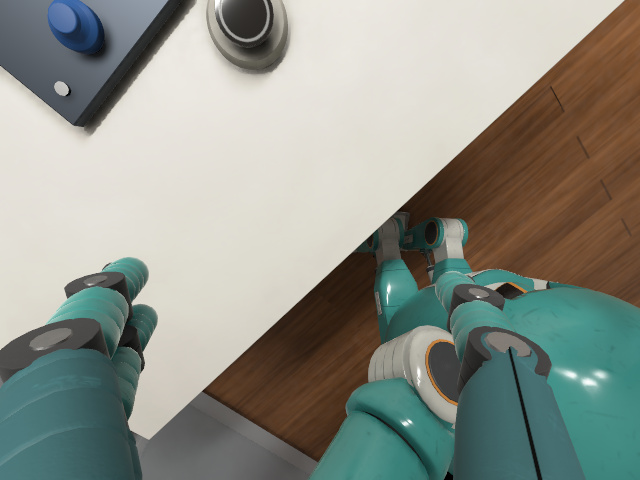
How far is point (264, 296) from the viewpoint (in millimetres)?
459

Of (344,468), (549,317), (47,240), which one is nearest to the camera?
(344,468)

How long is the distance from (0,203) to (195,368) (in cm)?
38.4

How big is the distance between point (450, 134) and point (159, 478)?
4.843 feet

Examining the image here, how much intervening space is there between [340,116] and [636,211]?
191.6 centimetres

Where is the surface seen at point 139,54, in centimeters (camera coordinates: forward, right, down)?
(33.6, -22.9, -23.6)

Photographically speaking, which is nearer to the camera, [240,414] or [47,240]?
[47,240]

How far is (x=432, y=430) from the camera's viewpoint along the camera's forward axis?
0.240 m

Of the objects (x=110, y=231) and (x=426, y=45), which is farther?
(x=110, y=231)

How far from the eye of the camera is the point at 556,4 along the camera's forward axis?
0.365 meters

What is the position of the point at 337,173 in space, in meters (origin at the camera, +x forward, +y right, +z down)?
(0.407, 0.027, -0.102)

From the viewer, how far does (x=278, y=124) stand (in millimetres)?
378

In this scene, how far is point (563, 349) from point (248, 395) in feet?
5.223

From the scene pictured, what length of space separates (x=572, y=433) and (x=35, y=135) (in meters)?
0.734

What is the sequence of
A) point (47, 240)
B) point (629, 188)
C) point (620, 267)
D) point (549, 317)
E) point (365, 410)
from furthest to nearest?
point (620, 267), point (629, 188), point (47, 240), point (549, 317), point (365, 410)

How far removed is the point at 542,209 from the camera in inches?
52.46

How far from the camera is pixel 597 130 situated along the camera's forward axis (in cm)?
123.5

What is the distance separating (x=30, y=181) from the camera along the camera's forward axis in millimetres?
371

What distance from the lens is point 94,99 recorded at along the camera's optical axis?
0.334m

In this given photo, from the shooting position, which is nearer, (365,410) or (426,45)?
(365,410)

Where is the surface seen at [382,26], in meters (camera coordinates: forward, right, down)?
(0.354, 0.084, -0.285)

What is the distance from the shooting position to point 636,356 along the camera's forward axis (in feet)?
0.933

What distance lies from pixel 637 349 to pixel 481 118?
0.340m
